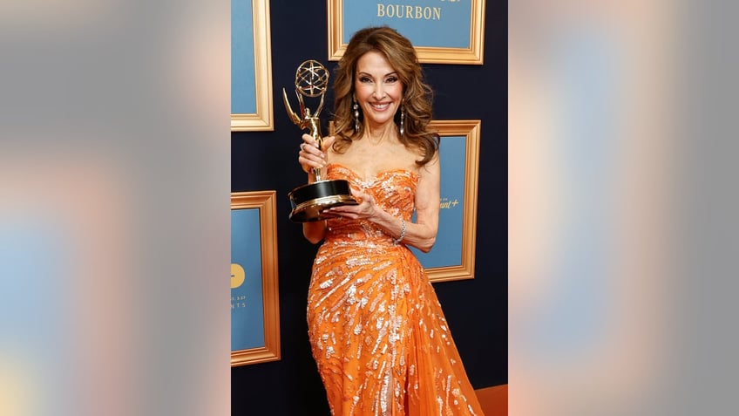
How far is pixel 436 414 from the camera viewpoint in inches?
97.4

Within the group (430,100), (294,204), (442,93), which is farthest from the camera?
(442,93)

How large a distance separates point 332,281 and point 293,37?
1239 millimetres

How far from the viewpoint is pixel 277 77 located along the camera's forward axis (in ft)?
10.2

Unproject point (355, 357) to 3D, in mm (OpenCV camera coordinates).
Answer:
(-47, 523, 2432)

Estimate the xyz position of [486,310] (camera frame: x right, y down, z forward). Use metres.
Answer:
(0.66, 0.58, 3.90)

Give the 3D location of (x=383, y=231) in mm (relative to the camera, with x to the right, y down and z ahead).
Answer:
(51, 84, 2477)

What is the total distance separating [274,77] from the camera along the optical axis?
310cm

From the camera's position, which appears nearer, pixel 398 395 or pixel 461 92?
pixel 398 395

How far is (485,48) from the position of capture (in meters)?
3.69

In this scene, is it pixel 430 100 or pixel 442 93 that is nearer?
pixel 430 100

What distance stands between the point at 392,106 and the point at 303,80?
1.12 feet

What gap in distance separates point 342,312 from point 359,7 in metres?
1.54

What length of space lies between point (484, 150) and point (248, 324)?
157 cm

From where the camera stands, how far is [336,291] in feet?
8.05

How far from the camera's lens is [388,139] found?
2.56 m

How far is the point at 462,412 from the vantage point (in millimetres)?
2551

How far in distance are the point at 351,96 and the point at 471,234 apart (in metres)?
1.46

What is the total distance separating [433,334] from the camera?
2.53 metres

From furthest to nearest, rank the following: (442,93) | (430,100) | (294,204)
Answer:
1. (442,93)
2. (430,100)
3. (294,204)

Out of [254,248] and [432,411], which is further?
[254,248]

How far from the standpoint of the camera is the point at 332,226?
253cm

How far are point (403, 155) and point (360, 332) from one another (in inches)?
25.9
